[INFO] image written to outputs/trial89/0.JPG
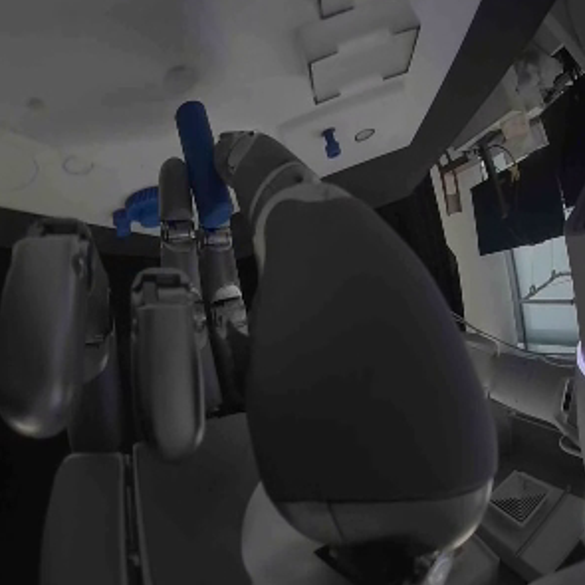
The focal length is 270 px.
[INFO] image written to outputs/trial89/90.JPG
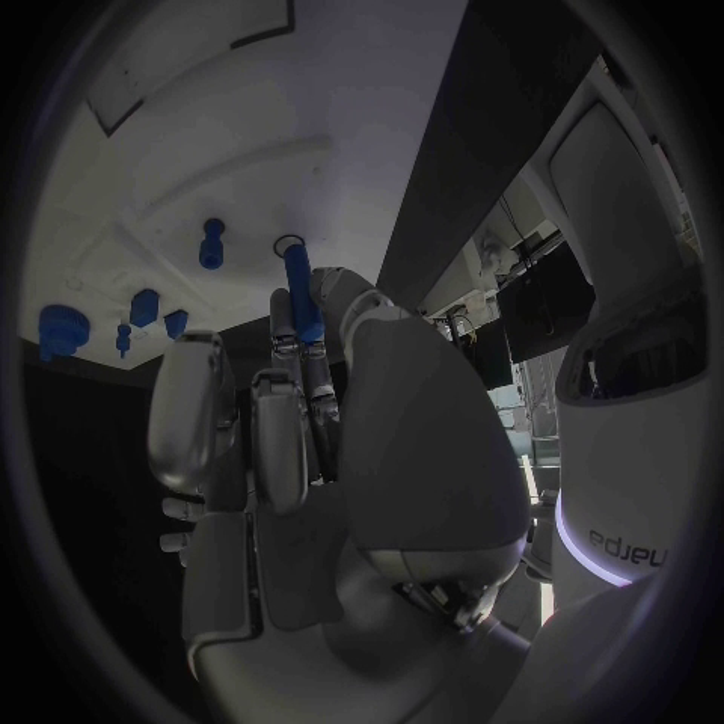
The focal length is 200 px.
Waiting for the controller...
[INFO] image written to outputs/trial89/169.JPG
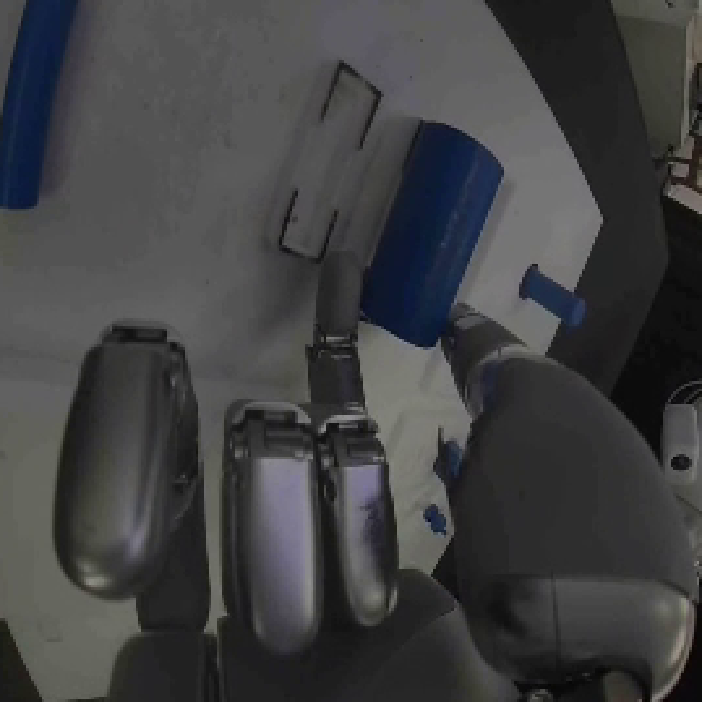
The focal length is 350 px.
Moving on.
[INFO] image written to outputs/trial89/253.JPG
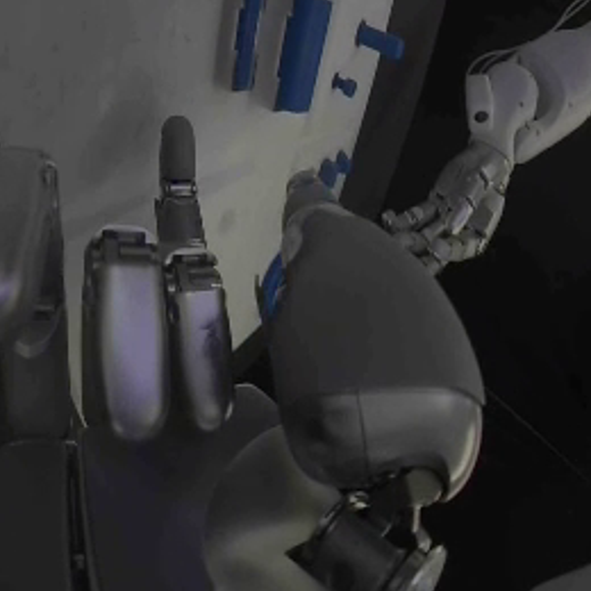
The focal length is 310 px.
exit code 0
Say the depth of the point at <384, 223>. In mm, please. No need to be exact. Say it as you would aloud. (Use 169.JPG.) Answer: one hundred thirty-two millimetres
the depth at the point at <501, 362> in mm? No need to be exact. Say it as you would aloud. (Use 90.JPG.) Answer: one thousand forty-nine millimetres
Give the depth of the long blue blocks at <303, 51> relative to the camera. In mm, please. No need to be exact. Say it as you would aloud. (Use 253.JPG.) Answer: one hundred fifty-five millimetres
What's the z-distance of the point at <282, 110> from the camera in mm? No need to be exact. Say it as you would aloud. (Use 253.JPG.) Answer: one hundred eighty millimetres
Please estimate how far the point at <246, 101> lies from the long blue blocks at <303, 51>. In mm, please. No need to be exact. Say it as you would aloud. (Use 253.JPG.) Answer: forty-four millimetres
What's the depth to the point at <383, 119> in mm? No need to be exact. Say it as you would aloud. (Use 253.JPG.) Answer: four hundred sixty-two millimetres
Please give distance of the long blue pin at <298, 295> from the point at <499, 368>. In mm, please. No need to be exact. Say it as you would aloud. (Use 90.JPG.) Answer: one thousand three hundred one millimetres
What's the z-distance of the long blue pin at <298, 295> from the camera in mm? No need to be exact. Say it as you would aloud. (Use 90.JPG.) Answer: one hundred twenty-eight millimetres
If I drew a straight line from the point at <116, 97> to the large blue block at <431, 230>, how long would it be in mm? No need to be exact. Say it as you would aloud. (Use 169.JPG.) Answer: one hundred seven millimetres
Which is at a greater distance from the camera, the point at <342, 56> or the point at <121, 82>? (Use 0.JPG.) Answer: the point at <342, 56>
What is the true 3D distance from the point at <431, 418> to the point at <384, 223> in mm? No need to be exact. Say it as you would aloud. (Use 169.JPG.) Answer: one hundred twenty-four millimetres
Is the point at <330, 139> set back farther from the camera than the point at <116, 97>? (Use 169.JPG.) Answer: yes
